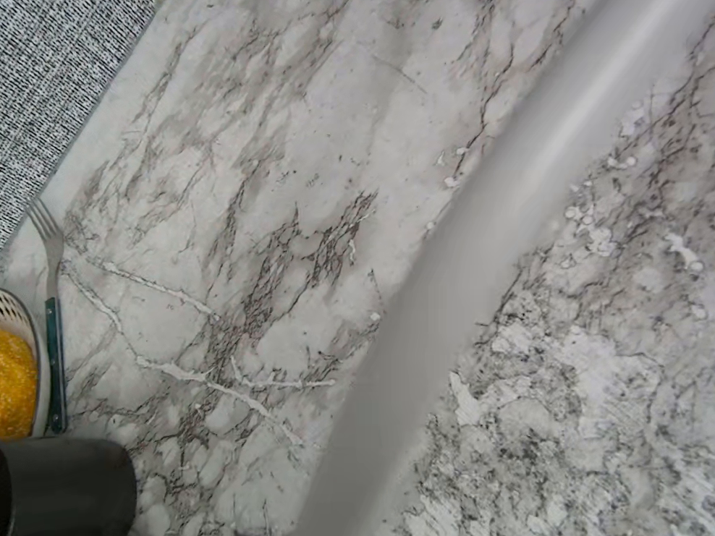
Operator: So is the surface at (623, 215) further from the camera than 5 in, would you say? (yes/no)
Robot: Yes
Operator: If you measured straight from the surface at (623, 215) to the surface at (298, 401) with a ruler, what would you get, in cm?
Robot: approx 19.0 cm
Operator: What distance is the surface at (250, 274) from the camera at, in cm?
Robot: I'd estimate 32.9 cm.
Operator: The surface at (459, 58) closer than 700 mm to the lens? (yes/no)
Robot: Yes
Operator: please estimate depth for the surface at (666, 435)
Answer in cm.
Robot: The depth is 23.7 cm.
